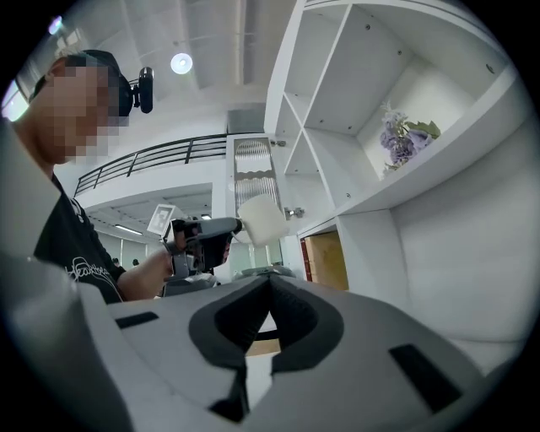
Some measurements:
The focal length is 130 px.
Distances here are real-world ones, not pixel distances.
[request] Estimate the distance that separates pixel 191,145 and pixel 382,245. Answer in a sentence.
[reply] It's about 3.133 metres.
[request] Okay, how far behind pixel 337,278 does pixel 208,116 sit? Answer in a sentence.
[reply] Depth difference is 2.145 metres.
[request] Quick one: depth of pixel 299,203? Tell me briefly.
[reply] Maybe 0.593 metres.
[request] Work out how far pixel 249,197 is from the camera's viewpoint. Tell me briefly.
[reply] Roughly 0.576 metres from the viewpoint.
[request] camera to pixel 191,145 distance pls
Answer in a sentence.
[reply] It's 2.217 metres away.
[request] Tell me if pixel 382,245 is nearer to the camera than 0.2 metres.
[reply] No
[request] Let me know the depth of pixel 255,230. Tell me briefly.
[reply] Roughly 0.253 metres.
